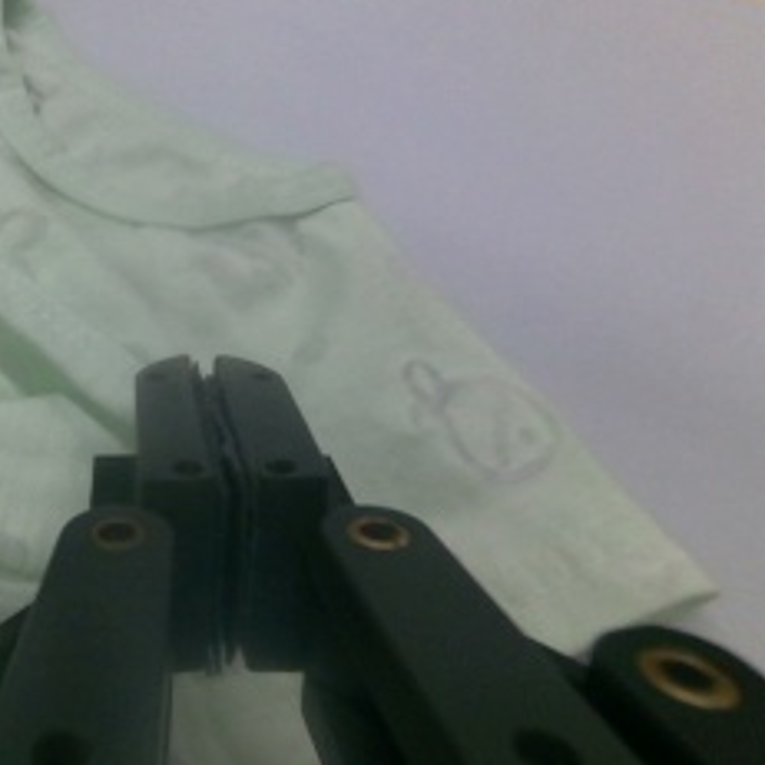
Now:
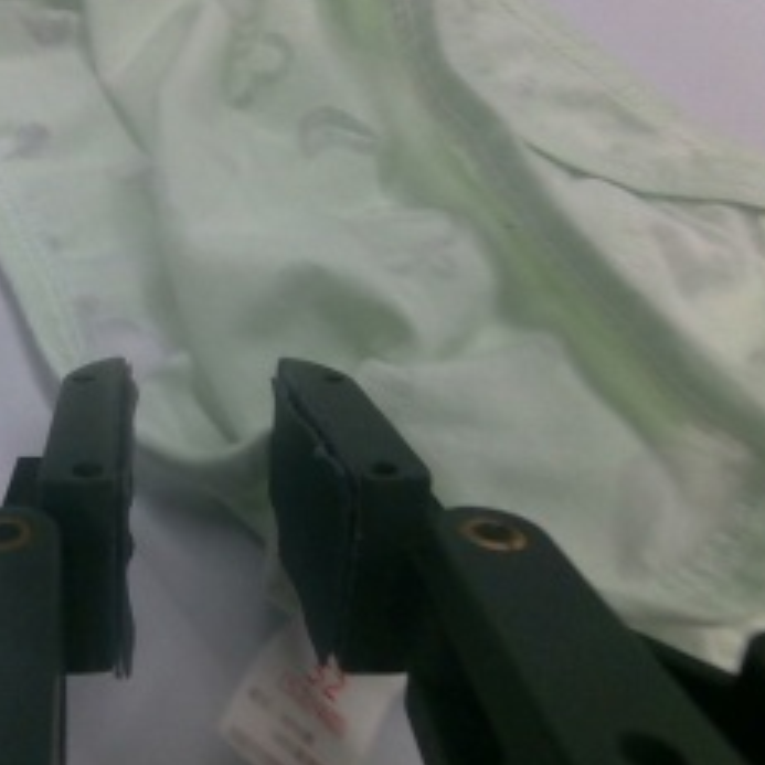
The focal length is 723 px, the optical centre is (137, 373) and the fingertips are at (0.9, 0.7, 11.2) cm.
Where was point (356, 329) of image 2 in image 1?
out of view
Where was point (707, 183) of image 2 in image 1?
[241, 206]
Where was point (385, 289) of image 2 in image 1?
out of view
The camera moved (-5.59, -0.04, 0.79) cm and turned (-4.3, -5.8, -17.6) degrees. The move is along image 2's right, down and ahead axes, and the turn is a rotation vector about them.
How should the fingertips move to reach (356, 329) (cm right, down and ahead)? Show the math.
In image 1: out of view, so can't triangulate
Depth by eye ≈ 11.2 cm
Right of the camera = (x - centre x) · depth / focal length = (356 - 137) · 11.2 / 723 = 3.4 cm
Down from the camera = (y - centre y) · depth / focal length = (329 - 373) · 11.2 / 723 = -0.7 cm
From the fingertips = (right, down, depth) - fingertips = (3.4, -0.7, 11.2) - (0.9, 0.7, 11.2) = (2.5, -1.4, 0.0) cm
Is that point where the fingertips would close? maybe
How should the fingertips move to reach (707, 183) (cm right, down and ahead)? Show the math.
In image 1: (241, 206)
Lens distortion: small
With the camera's turn undone = (241, 206) rotated by (4.3, 5.8, 17.6) degrees = (375, 197)
Shift in x = 375 - 707 = -332 px
Pixels from centre = 375 - 137 = 238 px
Depth = (focal length · move right - pixels from centre · move ahead) / shift = (723 · (-5.59) - 238 · 0.79) / (-332) = (-4041.57 - 188.02) / (-332) = -4229.59 / (-332) = 12.7 cm
Right of the camera = (x - centre x) · depth / focal length = (707 - 137) · 12.7 / 723 = 10.0 cm
Down from the camera = (y - centre y) · depth / focal length = (183 - 373) · 12.7 / 723 = -3.3 cm
From the fingertips = (right, down, depth) - fingertips = (10.0, -3.3, 12.7) - (0.9, 0.7, 11.2) = (9.1, -4.0, 1.5) cm
Is that point where the fingertips would close? no
